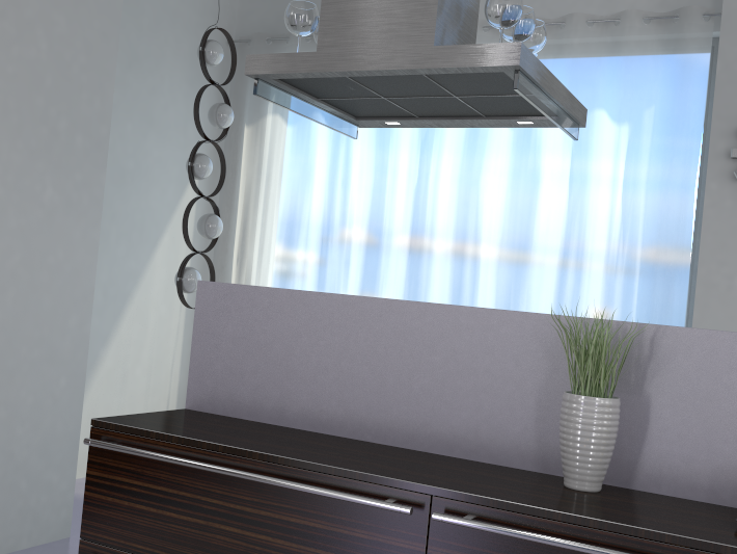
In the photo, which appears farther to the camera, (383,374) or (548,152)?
(548,152)

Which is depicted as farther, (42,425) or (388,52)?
(42,425)

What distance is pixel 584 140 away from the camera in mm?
5608

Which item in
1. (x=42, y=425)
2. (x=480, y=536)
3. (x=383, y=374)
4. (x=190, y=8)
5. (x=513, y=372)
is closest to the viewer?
(x=480, y=536)

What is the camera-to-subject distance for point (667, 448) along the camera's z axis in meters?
2.48

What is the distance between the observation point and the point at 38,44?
3978mm

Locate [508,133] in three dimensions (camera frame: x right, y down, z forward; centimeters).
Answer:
(86, -88, 576)

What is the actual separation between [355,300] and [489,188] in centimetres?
312

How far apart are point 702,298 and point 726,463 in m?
2.94

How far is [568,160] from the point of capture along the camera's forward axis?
220 inches

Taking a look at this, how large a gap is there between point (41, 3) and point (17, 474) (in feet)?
6.86

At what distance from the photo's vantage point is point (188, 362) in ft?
21.6

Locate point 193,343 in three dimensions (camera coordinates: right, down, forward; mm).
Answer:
(-605, 230, 3151)

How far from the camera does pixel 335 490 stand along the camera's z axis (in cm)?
236

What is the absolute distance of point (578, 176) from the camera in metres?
5.59

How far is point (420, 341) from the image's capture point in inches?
110

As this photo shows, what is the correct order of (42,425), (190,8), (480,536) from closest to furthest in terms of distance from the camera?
(480,536), (42,425), (190,8)

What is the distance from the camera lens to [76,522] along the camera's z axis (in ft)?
15.3

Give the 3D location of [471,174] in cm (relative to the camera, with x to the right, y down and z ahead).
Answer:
(65, -65, 590)

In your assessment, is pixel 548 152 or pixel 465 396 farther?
pixel 548 152

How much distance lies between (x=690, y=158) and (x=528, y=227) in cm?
99

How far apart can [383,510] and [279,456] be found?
0.32 metres

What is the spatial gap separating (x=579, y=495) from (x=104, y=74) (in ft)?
10.2
